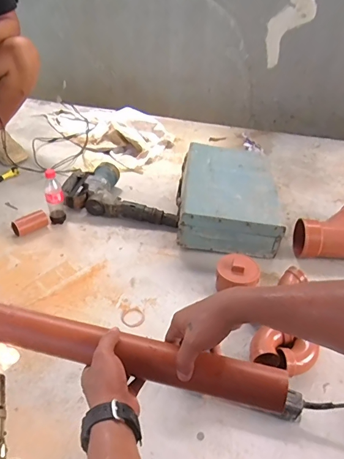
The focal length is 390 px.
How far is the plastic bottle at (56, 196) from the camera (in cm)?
125.2
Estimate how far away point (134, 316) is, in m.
0.988
